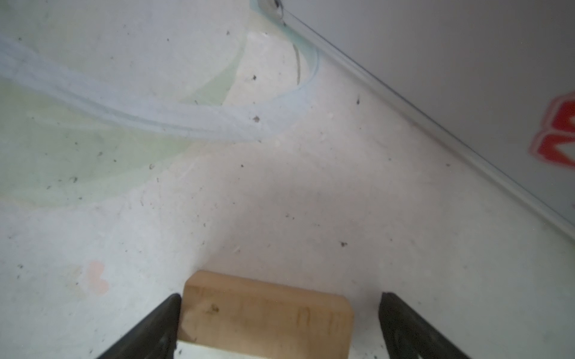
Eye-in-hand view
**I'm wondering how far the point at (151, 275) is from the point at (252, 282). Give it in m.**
0.053 m

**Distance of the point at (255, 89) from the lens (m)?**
0.101 m

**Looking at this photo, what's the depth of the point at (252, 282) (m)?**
0.100 m

